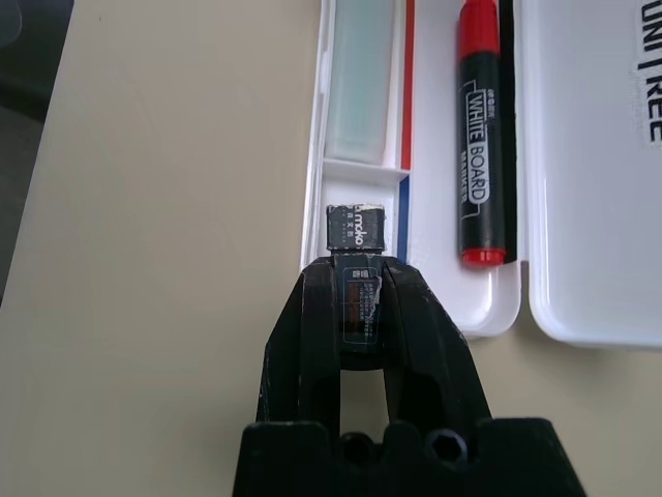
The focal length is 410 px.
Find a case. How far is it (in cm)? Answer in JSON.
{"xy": [587, 54], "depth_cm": 16.1}
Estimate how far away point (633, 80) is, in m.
0.14
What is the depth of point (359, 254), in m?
0.12
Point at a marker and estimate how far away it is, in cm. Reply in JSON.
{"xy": [481, 175], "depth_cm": 16.6}
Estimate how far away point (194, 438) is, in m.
0.14
